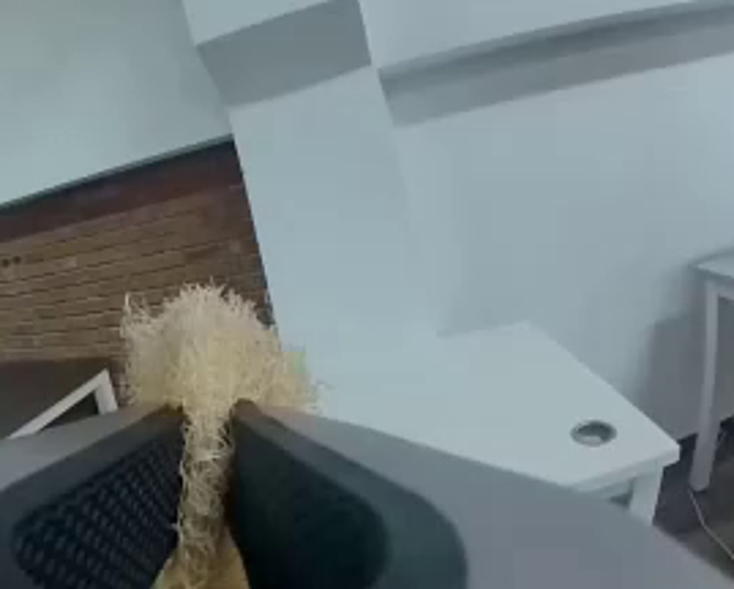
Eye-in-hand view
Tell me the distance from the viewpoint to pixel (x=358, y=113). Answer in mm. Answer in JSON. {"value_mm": 985}
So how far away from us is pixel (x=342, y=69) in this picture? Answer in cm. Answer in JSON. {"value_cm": 95.0}
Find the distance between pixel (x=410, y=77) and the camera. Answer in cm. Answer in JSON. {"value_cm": 113.4}
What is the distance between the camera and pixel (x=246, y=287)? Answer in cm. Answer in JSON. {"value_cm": 127.7}
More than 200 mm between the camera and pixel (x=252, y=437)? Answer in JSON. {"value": false}
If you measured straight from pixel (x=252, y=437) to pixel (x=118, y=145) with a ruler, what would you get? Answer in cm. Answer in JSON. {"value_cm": 124.7}
